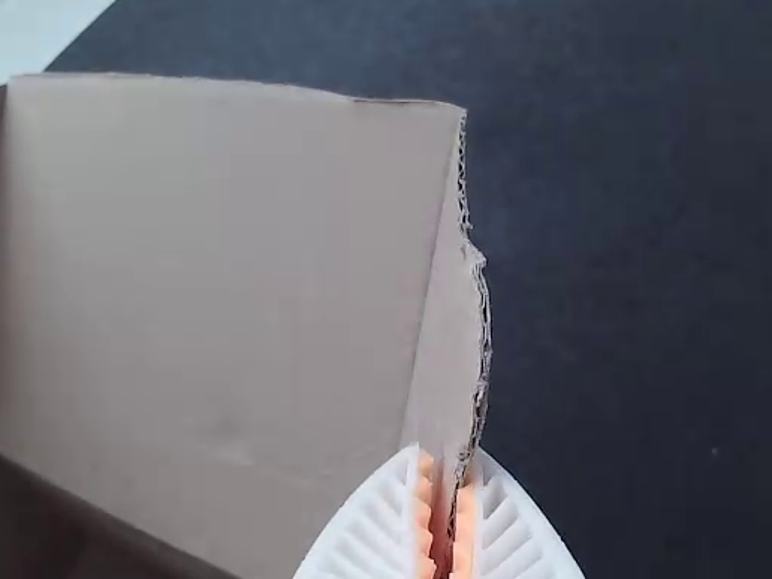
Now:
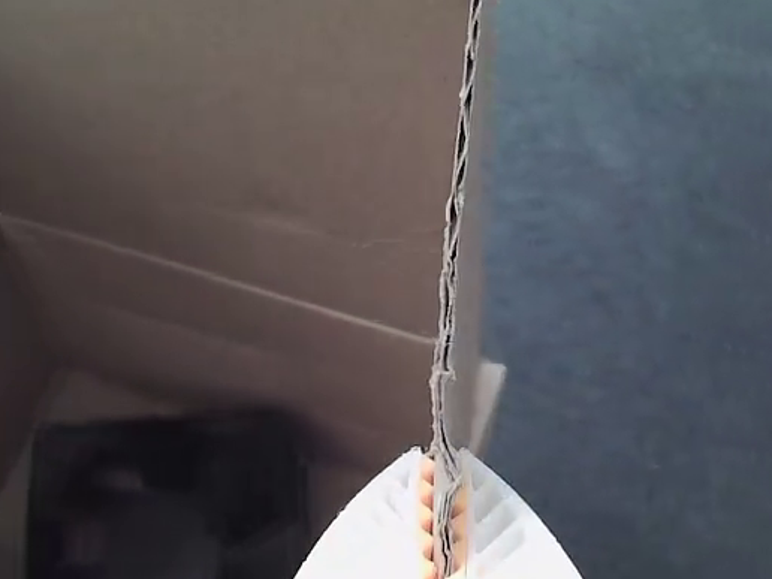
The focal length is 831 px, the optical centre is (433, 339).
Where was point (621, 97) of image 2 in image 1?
[509, 155]
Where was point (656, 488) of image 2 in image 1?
out of view
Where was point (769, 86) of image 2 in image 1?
[675, 87]
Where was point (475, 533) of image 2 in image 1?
moved
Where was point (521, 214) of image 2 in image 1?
hidden
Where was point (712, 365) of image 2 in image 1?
[624, 453]
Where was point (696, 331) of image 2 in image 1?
[604, 417]
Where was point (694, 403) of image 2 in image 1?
[607, 500]
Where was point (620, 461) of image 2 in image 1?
out of view
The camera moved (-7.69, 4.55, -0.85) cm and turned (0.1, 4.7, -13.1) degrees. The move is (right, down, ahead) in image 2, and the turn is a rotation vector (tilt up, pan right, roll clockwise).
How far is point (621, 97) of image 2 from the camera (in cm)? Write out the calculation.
Match in image 1: (509, 155)
Lens distortion: too large to triangulate
Estimated depth ≈ 42.2 cm
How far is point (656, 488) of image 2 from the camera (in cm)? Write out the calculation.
Match in image 1: out of view, so can't triangulate
Estimated depth ≈ 28.5 cm
